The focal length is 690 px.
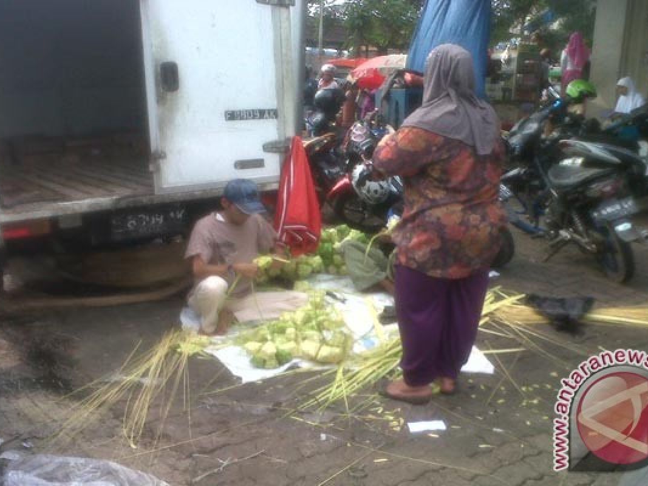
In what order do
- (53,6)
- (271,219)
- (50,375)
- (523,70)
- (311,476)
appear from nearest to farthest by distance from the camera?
(311,476) → (50,375) → (271,219) → (53,6) → (523,70)

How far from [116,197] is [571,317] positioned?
3.00 meters

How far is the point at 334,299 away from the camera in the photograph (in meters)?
4.70

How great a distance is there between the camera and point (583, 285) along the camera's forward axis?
5.21 metres

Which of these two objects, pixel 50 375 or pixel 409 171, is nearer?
pixel 409 171

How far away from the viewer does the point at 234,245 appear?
434 cm

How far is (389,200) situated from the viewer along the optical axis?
597cm

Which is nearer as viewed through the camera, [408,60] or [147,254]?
[147,254]

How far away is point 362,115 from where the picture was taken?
9332 mm

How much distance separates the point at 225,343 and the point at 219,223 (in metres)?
0.74

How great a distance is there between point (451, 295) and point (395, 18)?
46.5 ft

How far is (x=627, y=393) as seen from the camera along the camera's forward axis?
1.58 metres

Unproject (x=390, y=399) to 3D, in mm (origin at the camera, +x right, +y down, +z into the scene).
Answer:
(337, 789, 3482)

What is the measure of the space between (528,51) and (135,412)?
11999 mm

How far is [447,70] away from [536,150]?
314cm

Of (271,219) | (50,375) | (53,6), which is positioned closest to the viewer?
(50,375)

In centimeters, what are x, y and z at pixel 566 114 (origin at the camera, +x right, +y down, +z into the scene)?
(245, -130, 697)

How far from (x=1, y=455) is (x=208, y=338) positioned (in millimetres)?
1449

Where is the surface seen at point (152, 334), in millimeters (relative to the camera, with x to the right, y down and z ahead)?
(-1079, 574, 4345)

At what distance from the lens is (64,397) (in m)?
3.56

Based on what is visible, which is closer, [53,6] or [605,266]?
[605,266]

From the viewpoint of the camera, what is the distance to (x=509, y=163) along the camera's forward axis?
6.62 m

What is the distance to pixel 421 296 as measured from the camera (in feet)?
10.6
